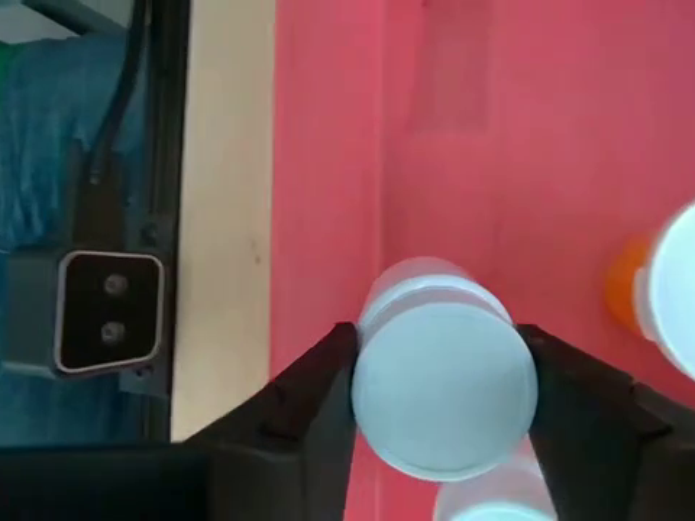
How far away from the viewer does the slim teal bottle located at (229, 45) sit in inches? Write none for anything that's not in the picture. none
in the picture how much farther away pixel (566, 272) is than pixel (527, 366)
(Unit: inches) 3.0 inches.
